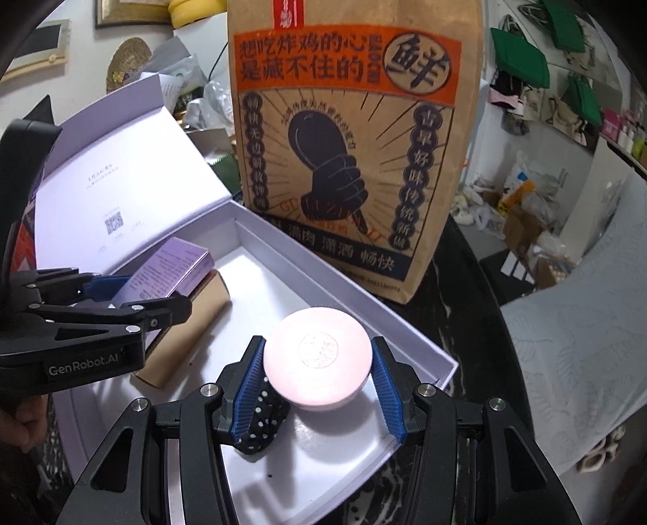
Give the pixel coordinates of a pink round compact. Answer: (318, 355)
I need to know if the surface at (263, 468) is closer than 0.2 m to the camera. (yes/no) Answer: yes
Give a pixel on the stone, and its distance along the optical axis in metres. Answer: I'd need a view that shows the stone, and this one doesn't.
